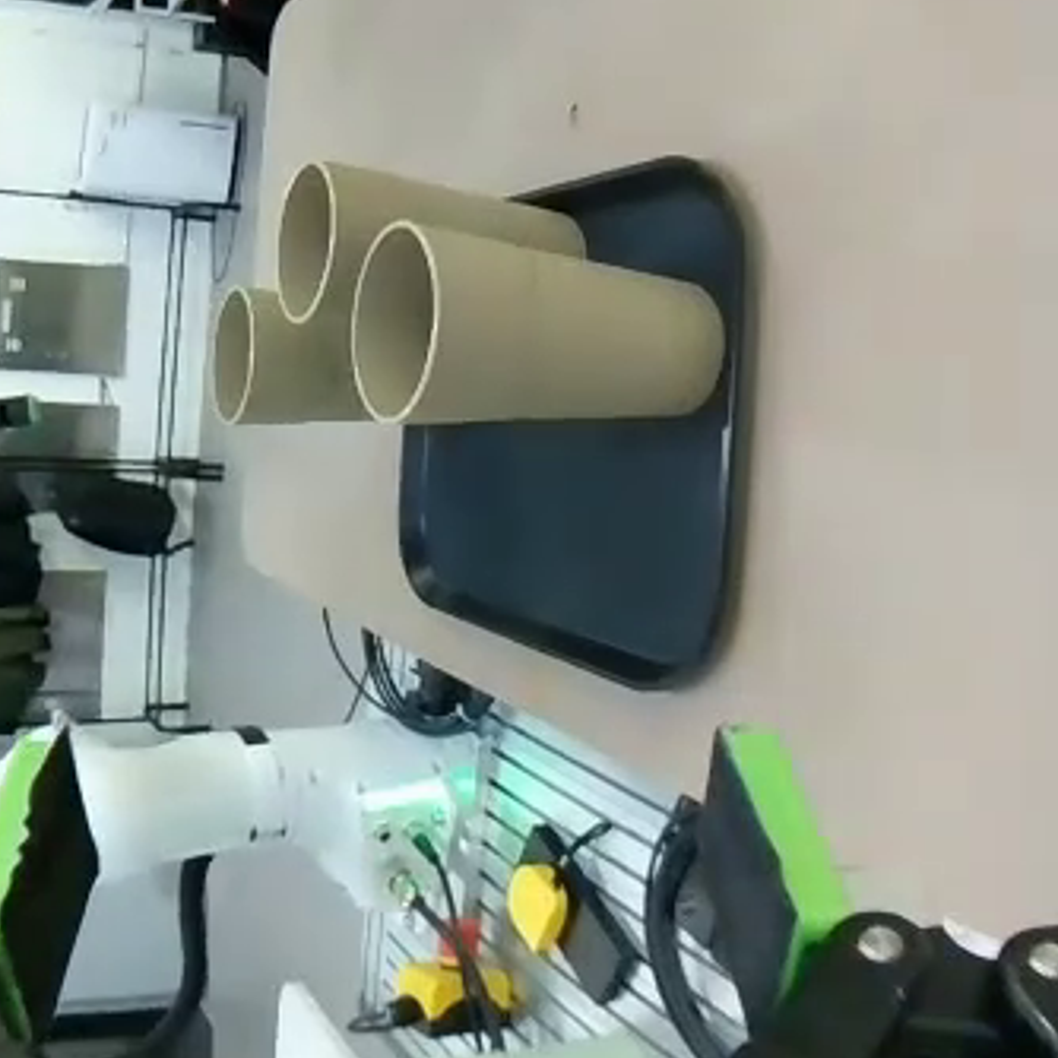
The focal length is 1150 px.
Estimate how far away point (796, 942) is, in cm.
9.5
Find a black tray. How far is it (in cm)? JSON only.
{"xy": [574, 540], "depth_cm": 63.1}
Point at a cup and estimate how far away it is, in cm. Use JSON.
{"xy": [476, 327], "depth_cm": 45.4}
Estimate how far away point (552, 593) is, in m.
0.651
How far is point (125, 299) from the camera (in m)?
4.386
